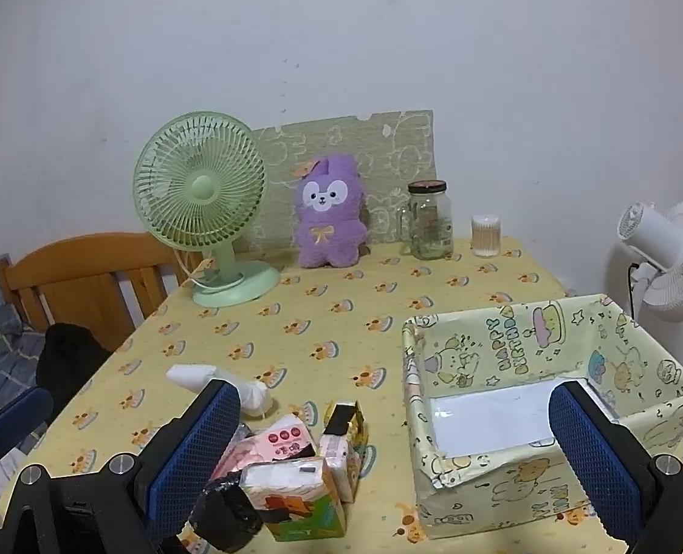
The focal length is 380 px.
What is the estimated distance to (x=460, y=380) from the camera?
1.068 feet

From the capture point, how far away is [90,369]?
0.81 meters

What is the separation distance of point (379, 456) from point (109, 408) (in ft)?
1.16

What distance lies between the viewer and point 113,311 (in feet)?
3.14

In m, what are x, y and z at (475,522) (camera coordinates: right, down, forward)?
(0.081, 0.159, 0.192)

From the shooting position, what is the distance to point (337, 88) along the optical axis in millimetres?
705

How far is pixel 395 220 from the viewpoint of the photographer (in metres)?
0.80

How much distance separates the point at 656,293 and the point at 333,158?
75.5 centimetres

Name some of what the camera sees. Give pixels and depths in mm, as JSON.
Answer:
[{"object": "green tissue pack", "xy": [299, 497], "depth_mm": 204}, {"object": "paper-covered box", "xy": [502, 418], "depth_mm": 293}, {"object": "white fan", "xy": [676, 255], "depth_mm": 542}]

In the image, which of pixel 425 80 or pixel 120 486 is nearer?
pixel 120 486

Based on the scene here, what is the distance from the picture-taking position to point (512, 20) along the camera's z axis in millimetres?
592

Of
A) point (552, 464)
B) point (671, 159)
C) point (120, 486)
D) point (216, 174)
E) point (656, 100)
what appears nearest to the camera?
point (120, 486)

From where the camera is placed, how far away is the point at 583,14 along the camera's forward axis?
21.63 inches

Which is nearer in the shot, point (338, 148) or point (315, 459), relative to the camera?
point (315, 459)

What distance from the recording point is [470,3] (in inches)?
23.28

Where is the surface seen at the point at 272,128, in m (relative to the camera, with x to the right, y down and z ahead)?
(-0.154, -0.314, 0.751)

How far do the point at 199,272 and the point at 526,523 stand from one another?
79.6 centimetres

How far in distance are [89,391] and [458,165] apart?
2.593 feet
